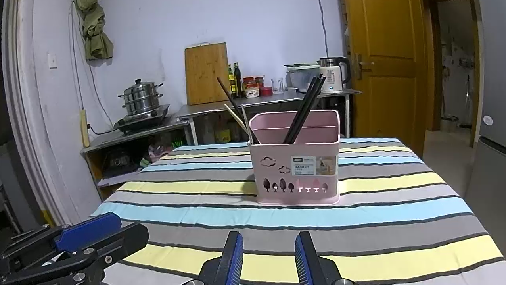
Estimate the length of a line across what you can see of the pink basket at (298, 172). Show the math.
Real span ≈ 13.8 cm
Opposite edges: (251, 157), (338, 157)
Apparent span = 338 - 251 = 87 px
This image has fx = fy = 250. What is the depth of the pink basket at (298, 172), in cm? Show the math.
Depth = focal length × real span / apparent span = 250 × 13.8 / 87 = 39.7 cm
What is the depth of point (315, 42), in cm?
172.4
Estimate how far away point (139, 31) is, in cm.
140.2
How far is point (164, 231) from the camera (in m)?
0.38
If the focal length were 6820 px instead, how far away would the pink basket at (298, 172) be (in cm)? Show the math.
Depth = focal length × real span / apparent span = 6820 × 13.8 / 87 = 1081.8 cm
